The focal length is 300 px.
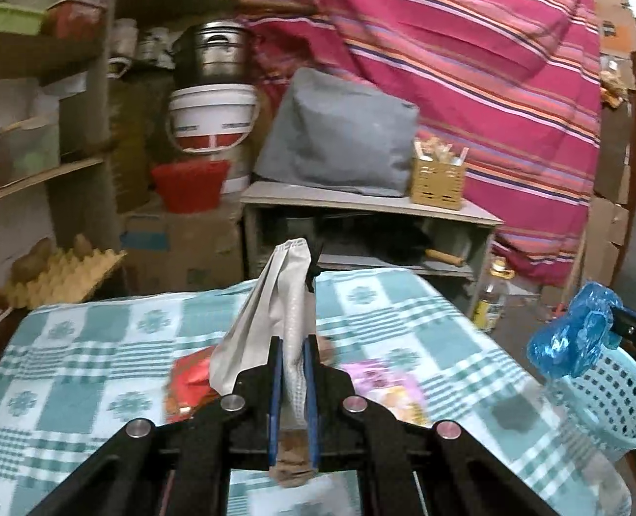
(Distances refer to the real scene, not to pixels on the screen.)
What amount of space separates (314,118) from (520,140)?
0.936 metres

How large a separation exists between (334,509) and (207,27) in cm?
113.6

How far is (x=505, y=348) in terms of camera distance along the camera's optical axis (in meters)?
1.100

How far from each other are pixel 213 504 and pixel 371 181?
0.892 metres

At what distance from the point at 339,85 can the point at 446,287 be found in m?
0.780

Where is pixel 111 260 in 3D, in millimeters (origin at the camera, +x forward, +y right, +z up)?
(645, -525, -2)

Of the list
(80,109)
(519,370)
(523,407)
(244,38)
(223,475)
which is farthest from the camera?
(244,38)

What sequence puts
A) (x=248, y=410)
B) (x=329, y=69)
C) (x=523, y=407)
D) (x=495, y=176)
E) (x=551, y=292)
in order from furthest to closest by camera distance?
(x=551, y=292) → (x=495, y=176) → (x=329, y=69) → (x=523, y=407) → (x=248, y=410)

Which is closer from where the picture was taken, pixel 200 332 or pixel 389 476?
pixel 389 476

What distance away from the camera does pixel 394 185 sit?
2.845ft

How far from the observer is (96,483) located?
3.5cm

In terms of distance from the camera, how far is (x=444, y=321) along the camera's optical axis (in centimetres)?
42.1

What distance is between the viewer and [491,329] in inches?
45.27

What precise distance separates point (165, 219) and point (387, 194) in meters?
0.623

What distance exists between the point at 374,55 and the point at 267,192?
68.8 centimetres

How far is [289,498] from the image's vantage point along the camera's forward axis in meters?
0.186

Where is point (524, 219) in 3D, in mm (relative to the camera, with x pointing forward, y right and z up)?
(1182, 979, 190)

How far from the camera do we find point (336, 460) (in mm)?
59

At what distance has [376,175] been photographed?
2.813 ft

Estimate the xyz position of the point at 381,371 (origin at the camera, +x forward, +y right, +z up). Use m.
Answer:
(0.310, 0.071, -0.123)

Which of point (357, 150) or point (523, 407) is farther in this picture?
point (357, 150)

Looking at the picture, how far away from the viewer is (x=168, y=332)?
0.365m

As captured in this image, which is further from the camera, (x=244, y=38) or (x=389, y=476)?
(x=244, y=38)
